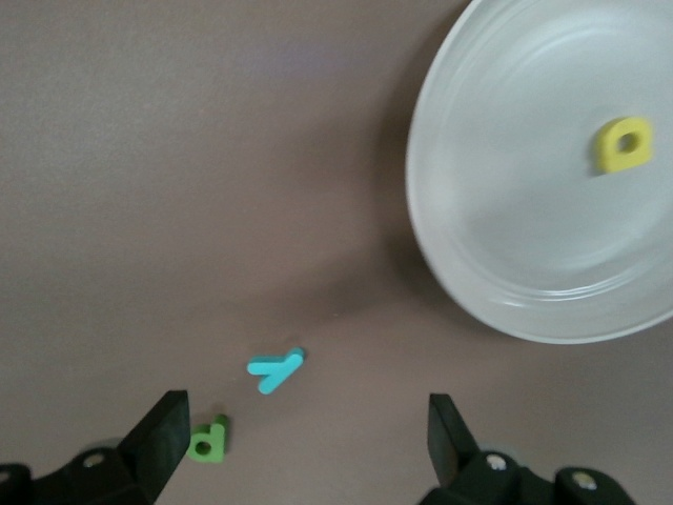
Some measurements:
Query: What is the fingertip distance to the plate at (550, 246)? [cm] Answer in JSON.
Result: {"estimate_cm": 15.6}
